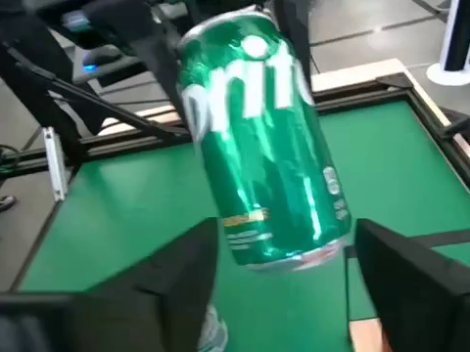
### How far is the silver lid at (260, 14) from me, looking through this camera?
approx. 158 mm

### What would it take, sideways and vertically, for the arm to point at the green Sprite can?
left: 12 mm and up: 21 mm

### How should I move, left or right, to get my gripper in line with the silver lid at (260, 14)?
left

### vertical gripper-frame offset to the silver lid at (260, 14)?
up: 77 mm

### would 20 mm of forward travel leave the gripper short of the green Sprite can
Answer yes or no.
yes

